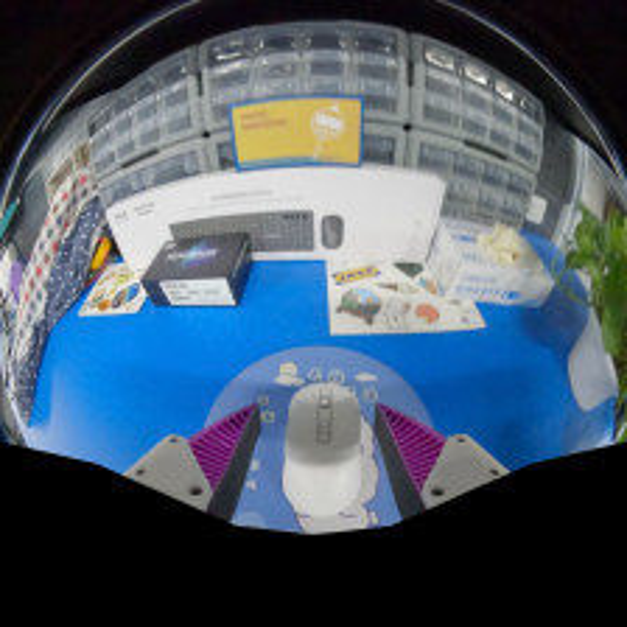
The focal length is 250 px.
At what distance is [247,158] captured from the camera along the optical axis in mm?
238

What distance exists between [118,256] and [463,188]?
71.0 centimetres

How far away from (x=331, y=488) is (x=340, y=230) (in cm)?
29.3

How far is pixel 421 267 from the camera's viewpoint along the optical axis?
34.2 centimetres

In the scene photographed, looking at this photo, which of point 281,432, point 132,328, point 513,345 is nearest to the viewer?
point 281,432

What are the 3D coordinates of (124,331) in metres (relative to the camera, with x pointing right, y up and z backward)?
(-0.280, -0.028, -0.280)

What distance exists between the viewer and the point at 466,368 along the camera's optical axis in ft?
0.76

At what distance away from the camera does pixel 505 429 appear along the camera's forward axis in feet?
0.58

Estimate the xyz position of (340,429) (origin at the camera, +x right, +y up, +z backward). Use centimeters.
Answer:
(1.8, -8.2, -15.7)

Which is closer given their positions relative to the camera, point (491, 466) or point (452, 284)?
point (491, 466)

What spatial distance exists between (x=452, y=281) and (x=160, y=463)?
331 millimetres

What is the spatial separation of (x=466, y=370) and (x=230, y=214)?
0.35 m

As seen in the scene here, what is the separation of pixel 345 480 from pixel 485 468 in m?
0.10

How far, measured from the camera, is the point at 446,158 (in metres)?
0.27

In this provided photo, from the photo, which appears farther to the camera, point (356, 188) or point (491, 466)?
point (356, 188)

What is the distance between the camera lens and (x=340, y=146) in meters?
0.23

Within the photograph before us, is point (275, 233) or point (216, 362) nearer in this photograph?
point (216, 362)

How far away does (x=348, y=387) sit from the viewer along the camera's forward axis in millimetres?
225

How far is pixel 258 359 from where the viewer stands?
0.25 m

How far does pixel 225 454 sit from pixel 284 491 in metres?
0.11

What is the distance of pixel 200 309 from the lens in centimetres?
30.2

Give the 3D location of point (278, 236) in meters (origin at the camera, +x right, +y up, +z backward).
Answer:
(-0.049, 0.105, -0.325)

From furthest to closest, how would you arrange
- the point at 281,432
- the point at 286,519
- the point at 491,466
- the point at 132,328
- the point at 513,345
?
1. the point at 132,328
2. the point at 513,345
3. the point at 281,432
4. the point at 286,519
5. the point at 491,466
